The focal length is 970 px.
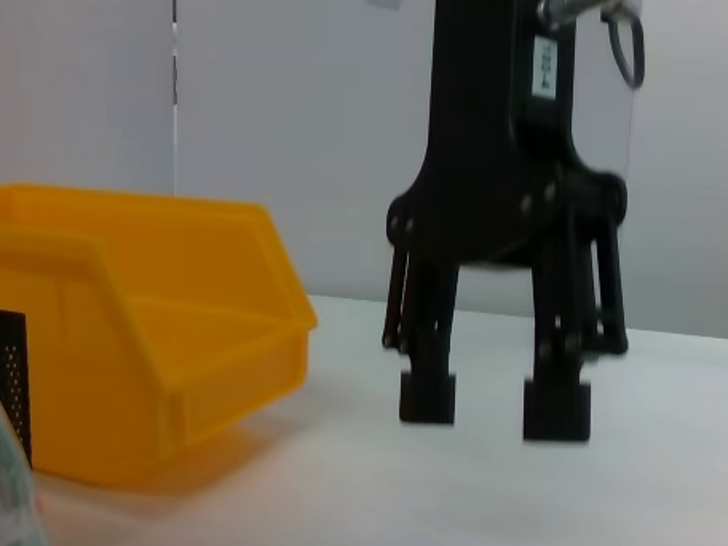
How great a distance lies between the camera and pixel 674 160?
2420 millimetres

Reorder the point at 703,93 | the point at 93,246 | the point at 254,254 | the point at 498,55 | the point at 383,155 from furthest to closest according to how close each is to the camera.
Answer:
the point at 703,93
the point at 383,155
the point at 254,254
the point at 93,246
the point at 498,55

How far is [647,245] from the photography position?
2.475 metres

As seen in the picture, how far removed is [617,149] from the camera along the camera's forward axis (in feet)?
2.597

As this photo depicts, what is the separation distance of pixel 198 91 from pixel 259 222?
0.399 metres

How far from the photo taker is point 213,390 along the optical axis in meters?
0.436

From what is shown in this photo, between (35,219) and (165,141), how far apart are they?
0.316 metres

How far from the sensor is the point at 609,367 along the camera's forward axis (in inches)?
26.57

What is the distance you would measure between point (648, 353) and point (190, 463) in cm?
37.4

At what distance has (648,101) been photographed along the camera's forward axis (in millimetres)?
2409

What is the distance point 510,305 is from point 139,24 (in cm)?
39.7

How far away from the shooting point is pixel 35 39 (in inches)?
27.58

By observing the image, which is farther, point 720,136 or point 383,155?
point 720,136

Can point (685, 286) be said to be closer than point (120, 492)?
No

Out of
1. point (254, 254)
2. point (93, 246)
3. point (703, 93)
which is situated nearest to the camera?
point (93, 246)

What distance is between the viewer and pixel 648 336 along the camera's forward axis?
0.761 metres

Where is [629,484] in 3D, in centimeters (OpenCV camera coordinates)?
(12.7, 10.2, 48.0)

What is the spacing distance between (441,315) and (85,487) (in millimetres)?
189

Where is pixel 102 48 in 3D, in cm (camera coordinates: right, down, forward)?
(-21.2, -18.3, 78.1)

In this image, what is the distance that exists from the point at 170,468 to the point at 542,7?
27.7 centimetres

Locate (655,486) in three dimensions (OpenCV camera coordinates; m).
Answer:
(0.138, 0.102, 0.479)

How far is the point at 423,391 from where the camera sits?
1.311 ft

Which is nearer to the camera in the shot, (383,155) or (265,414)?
(265,414)
